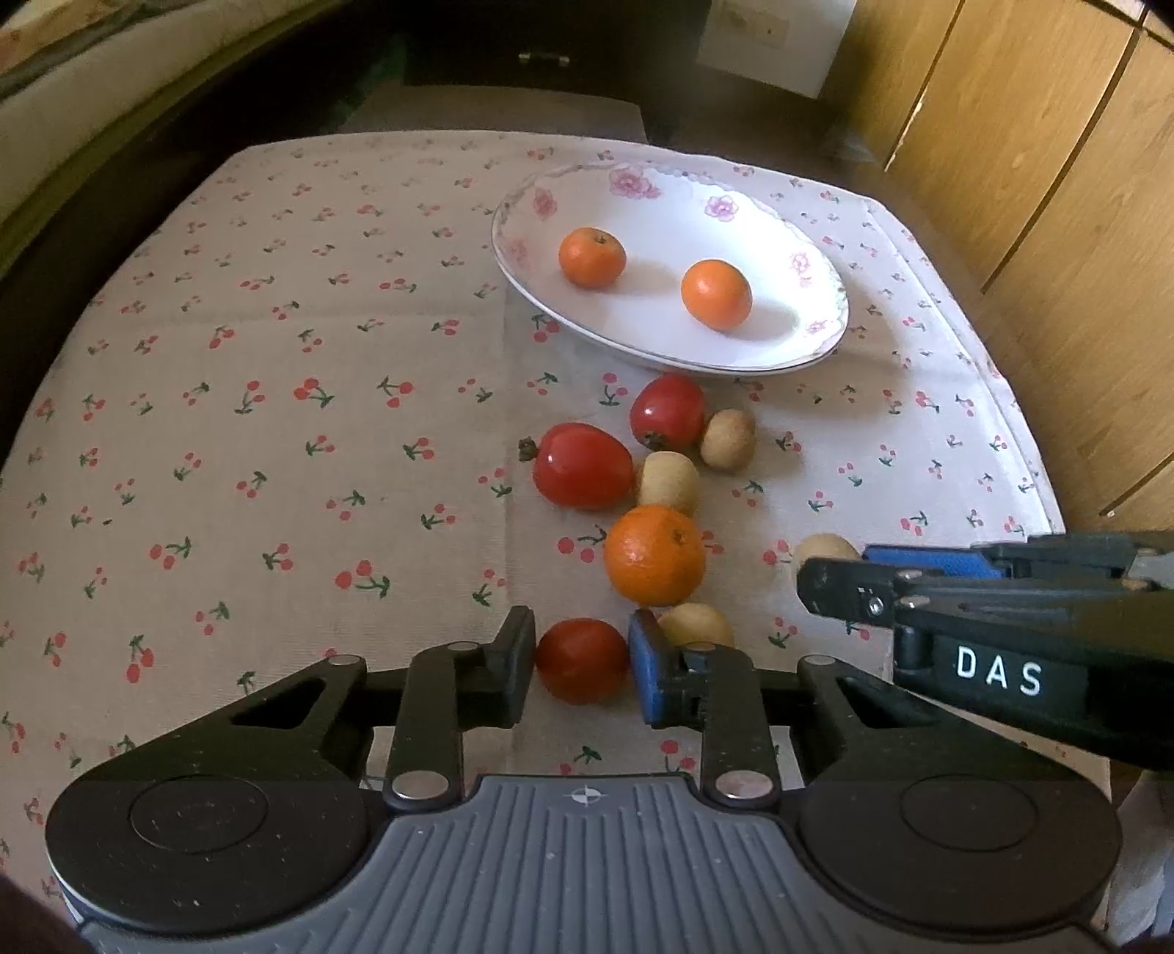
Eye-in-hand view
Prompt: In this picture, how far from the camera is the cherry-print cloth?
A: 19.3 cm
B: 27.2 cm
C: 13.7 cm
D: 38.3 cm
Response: A

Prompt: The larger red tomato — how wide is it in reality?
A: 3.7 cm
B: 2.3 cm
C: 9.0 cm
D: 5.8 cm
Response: A

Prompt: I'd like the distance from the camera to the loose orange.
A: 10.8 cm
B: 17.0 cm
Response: B

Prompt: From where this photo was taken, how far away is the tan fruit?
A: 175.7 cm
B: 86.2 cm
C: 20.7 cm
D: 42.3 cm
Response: C

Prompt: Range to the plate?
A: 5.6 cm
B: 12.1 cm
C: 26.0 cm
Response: C

